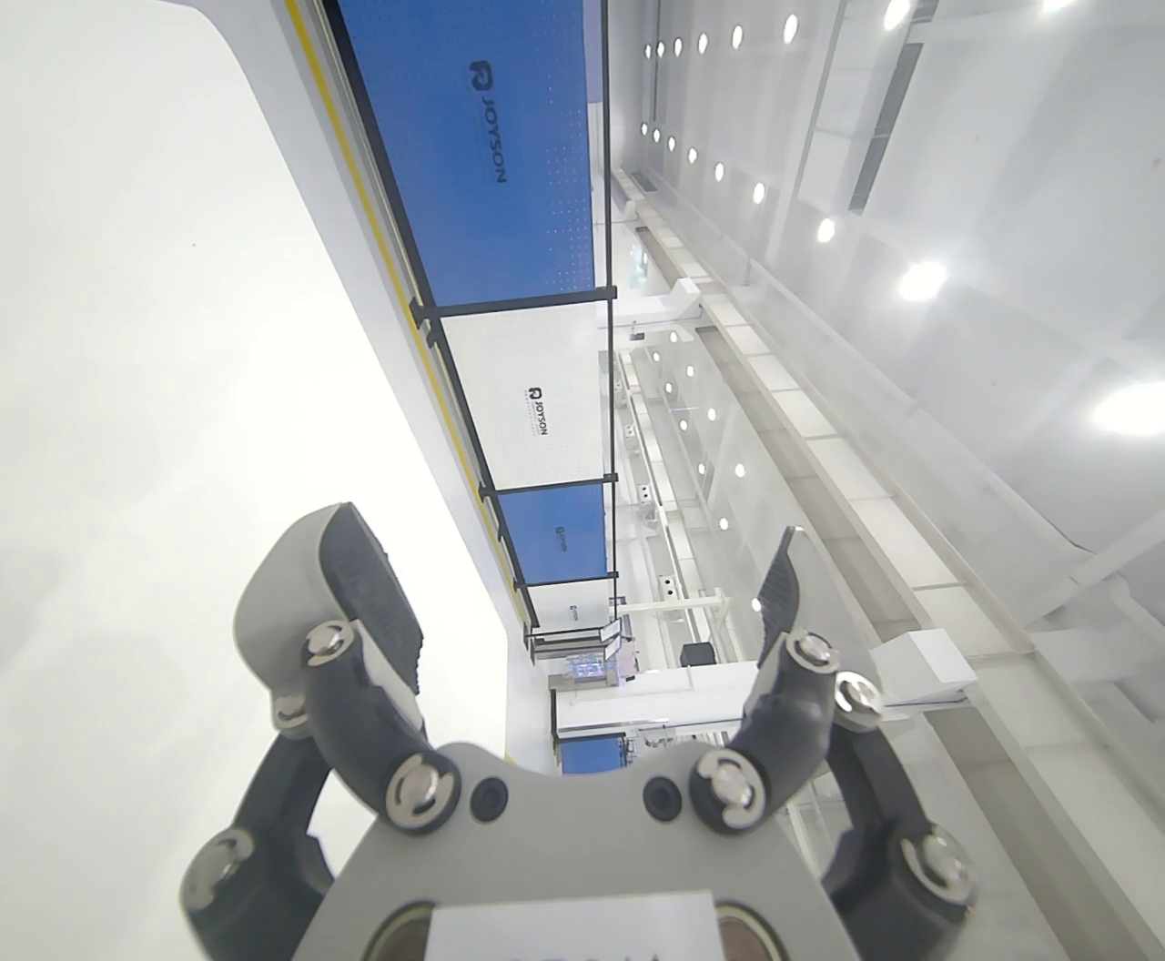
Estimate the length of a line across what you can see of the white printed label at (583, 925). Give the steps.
True size ≈ 3.3 cm
Edges: (430, 925), (716, 925)
Size in pixels = 716 - 430 = 286 px
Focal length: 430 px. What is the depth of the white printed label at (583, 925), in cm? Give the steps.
Depth = focal length * true size / size in pixels = 430 * 3.3 / 286 = 5.0 cm
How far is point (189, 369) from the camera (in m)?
0.24
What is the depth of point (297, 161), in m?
1.34
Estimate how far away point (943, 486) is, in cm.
291.5
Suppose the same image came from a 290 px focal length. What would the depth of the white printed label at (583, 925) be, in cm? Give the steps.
Depth = focal length * true size / size in pixels = 290 * 3.3 / 286 = 3.3 cm
